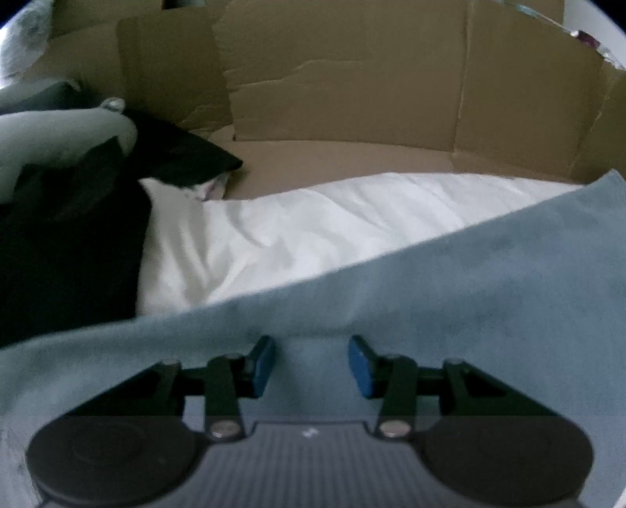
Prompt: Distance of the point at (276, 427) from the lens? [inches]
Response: Approximately 2.3 inches.

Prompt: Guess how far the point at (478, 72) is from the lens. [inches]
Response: About 9.3 inches.

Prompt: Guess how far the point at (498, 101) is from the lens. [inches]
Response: 10.1 inches or so.

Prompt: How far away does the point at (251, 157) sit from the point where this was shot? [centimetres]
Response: It's about 37.2 centimetres away.

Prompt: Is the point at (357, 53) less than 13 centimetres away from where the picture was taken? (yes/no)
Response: no

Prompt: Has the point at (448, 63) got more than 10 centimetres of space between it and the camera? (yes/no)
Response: yes

